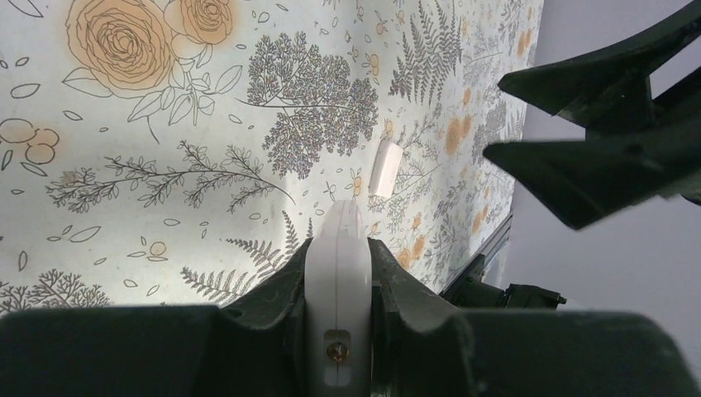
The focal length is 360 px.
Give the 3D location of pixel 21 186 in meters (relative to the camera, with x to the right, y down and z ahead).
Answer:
(-0.120, -0.006, 0.127)

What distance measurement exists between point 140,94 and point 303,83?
3.87 inches

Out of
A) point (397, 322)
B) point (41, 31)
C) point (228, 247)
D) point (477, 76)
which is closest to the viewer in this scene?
point (397, 322)

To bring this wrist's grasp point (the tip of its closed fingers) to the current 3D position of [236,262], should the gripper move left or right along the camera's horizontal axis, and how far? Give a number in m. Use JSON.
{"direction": "left", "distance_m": 0.067}

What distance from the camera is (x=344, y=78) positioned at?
9.97 inches

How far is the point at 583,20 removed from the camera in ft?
2.081

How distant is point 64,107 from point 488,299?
1.870 ft

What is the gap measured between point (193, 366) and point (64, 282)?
15.1 centimetres

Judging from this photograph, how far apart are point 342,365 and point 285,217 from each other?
6.30 inches

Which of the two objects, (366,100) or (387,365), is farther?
(366,100)

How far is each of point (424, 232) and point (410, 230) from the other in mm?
40

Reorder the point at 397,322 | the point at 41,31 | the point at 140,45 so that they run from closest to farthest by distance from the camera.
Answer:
the point at 397,322, the point at 41,31, the point at 140,45

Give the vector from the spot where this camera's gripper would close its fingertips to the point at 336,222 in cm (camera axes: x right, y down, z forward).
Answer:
(-0.3, -1.2, -3.8)

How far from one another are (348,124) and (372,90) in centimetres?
3.8

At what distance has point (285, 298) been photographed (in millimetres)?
87

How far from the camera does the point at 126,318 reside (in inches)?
1.33

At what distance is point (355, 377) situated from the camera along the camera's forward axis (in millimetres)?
87

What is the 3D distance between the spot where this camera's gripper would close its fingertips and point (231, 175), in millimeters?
87

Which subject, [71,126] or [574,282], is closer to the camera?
[71,126]

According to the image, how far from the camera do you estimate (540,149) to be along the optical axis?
0.213 metres

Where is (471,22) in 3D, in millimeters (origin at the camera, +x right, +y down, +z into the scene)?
(138, -207, 407)

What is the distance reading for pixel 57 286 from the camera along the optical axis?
14.3cm

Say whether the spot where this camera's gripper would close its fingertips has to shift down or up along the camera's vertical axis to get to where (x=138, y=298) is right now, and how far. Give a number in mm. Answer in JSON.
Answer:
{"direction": "down", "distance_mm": 28}

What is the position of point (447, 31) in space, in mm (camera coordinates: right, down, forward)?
(98, -176, 365)

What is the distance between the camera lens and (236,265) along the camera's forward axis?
0.213m

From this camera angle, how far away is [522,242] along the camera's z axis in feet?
2.735

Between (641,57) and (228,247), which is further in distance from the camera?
(641,57)
